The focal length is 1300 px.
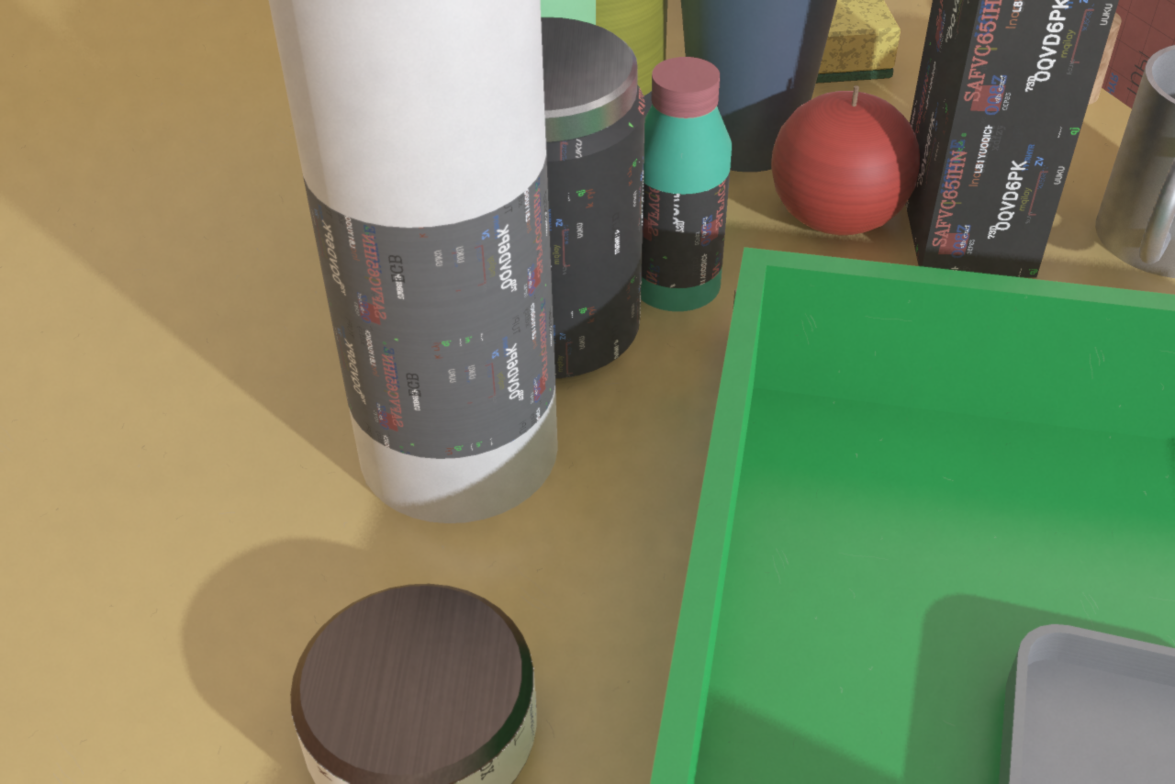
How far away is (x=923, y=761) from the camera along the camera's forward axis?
0.463 meters

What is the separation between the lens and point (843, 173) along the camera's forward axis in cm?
63.8

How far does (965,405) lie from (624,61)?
0.704 ft

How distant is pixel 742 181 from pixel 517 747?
14.93 inches

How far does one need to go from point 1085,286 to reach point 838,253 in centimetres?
15.9

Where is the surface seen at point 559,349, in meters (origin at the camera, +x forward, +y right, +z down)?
(0.589, -0.013, -0.019)

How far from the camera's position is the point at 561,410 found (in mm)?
595

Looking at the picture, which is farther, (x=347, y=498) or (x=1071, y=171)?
(x=1071, y=171)

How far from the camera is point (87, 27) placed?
33.58 inches

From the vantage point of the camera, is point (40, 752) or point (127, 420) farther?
point (127, 420)

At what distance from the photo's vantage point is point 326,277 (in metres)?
0.485

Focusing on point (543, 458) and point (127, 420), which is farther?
point (127, 420)

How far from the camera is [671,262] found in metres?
0.622

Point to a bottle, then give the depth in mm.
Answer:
(684, 186), 591 mm

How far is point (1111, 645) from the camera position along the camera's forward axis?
47.5 centimetres

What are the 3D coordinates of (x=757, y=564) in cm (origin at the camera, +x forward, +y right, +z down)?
(52.7, 6.9, 7.0)

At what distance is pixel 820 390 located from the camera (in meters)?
0.594

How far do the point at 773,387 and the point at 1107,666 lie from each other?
7.42 inches
